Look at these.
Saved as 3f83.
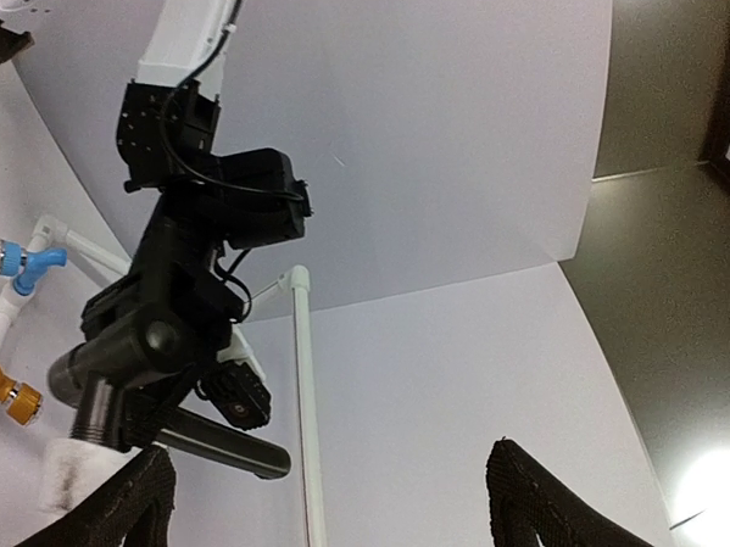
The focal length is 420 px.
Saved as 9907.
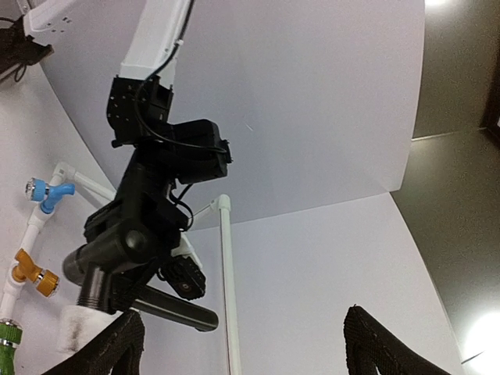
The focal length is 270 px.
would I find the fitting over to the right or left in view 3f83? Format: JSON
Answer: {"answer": "left"}
